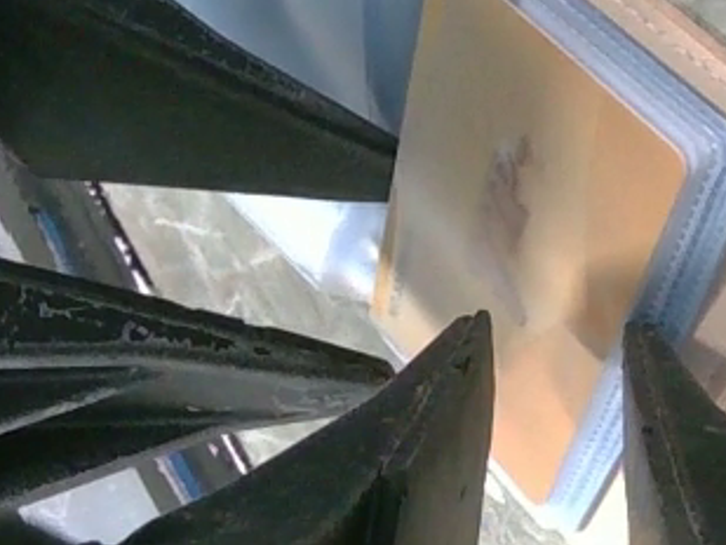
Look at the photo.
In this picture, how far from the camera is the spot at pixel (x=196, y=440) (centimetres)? 17.6
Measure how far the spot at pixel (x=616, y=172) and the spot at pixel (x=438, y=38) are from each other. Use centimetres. 3.9
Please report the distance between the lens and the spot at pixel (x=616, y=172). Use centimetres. 13.7
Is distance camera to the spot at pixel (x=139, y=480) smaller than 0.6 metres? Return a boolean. true
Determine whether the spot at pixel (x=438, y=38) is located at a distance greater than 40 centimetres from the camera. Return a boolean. false
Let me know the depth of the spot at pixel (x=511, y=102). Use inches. 5.9
